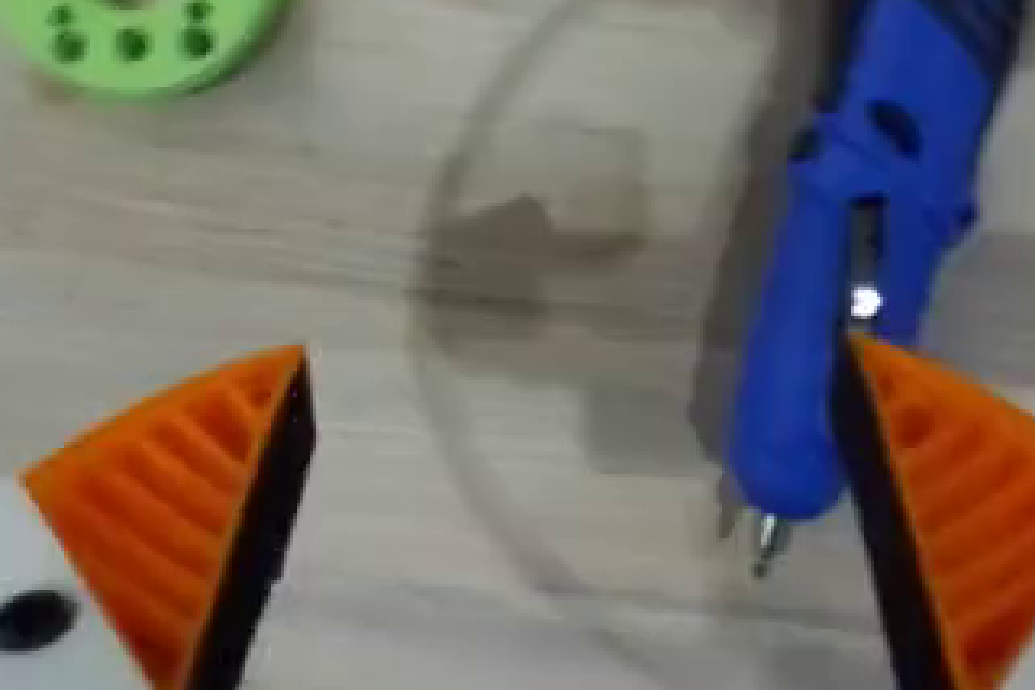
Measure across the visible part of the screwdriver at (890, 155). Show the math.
Real span ≈ 4.7 cm
Edges: (802, 132), (974, 177)
Span in pixels = √((974 - 802)² + (177 - 132)²) = 178 px
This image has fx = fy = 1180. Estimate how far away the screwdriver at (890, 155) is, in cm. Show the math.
Distance from the camera = focal length · real span / span in pixels = 1180 · 4.7 / 178 = 31.2 cm
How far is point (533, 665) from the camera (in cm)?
39.2
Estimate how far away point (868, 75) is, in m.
0.312
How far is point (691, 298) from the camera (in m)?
0.364
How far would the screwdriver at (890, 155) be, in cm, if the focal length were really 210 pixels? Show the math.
Distance from the camera = focal length · real span / span in pixels = 210 · 4.7 / 178 = 5.5 cm
